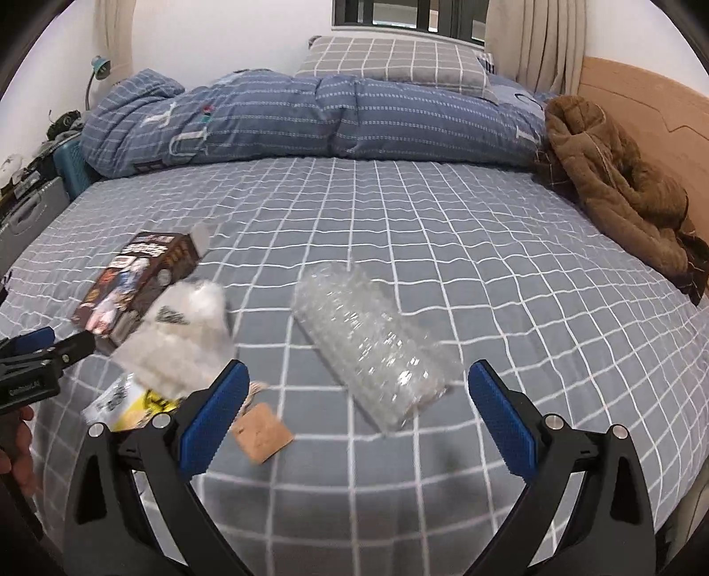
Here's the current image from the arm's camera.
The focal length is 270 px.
depth from camera for point x=429, y=76
A rough figure will do. Don't use digits.
Answer: fifty-nine centimetres
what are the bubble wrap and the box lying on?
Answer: they're on a bed covered with a grey sheet that has white grid lines.
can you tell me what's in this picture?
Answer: a gripper with blue pads is over a bed with a grey and white checked sheet, where a bubble-wrapped item, a box, a white plastic bag and a small brown tag are lying, with a rolled-up blue quilt, a checked pillow and a brown blanket further back.
how far is the bed at x=443, y=231 from point x=470, y=475 in real life
A rough figure will do. Don't use digits.
Answer: thirty-one centimetres
Quick sanity check: point x=575, y=295 more than 14 centimetres out from the camera? (yes/no)
Answer: yes
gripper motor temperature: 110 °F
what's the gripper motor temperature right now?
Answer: the gripper motor is at 110 °F.
